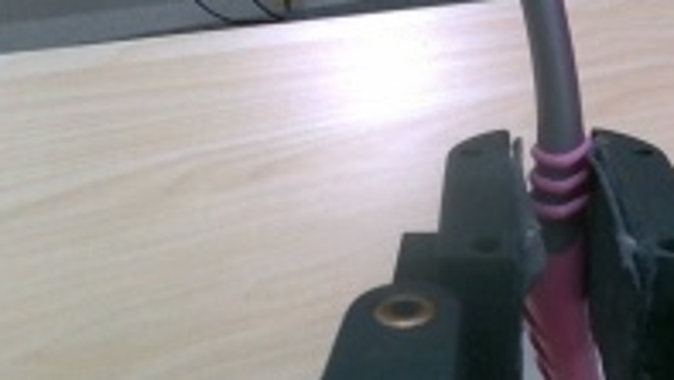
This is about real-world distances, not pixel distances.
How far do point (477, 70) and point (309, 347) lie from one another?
0.18 meters

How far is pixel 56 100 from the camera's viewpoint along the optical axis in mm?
365

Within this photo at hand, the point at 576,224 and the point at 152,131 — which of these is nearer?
the point at 576,224

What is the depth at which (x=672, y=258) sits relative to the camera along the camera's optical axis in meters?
0.07

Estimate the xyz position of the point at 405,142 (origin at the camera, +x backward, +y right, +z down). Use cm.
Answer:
(-34.6, 3.3, -2.2)

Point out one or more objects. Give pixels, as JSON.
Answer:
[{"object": "toothbrush", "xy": [542, 80]}]

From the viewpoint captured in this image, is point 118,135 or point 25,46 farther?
point 25,46

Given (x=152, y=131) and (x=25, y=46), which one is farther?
(x=25, y=46)

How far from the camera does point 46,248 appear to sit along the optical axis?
0.30m

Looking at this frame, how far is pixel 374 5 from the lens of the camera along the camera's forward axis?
5.258 ft

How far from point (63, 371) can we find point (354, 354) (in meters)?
0.22

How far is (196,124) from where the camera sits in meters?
0.35

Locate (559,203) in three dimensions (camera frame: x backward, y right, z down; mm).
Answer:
(-92, 28, 2)

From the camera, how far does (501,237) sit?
0.08 m

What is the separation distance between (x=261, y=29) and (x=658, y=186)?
13.58 inches

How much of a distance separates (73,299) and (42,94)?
0.401 feet

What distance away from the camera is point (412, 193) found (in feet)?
1.06

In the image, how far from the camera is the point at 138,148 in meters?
0.34
